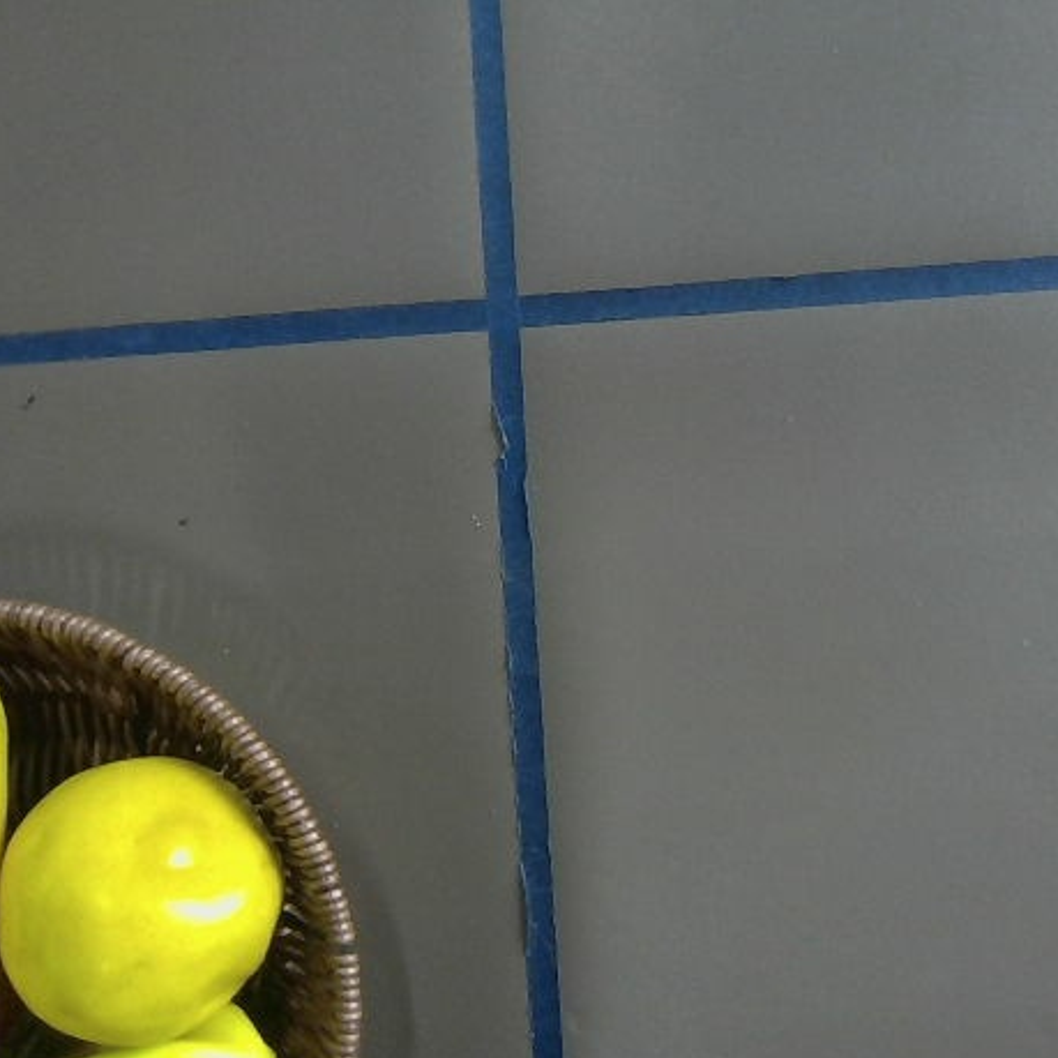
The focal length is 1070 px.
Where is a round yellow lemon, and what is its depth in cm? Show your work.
Pixel: (141, 897)
Endpoints: (57, 786), (210, 1015)
Size in the image = sqrt((210 - 57)^2 + (1015 - 786)^2) = 275 px
Real size: about 7.5 cm
Distance from the camera = focal length * real size / size in the image = 1070 * 7.5 / 275 = 29.2 cm
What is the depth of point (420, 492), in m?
0.343
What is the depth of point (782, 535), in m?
0.337
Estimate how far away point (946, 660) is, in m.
0.335
